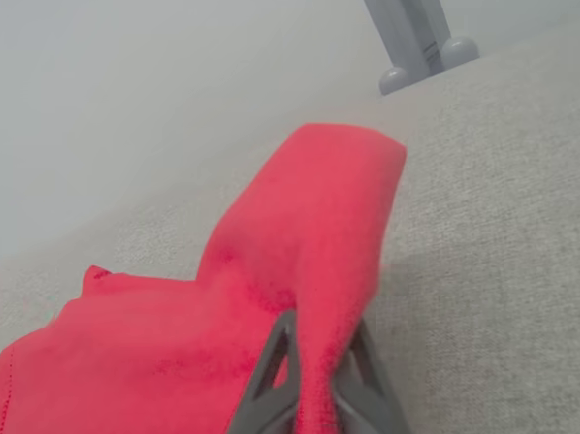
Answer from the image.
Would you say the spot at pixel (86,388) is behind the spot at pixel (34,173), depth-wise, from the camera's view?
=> no
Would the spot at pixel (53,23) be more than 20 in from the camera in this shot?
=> yes
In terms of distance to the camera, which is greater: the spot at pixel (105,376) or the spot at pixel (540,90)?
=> the spot at pixel (540,90)
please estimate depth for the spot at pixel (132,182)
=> 31.7 in
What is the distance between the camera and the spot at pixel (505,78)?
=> 9.6 in
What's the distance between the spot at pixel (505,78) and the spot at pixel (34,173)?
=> 30.9 in
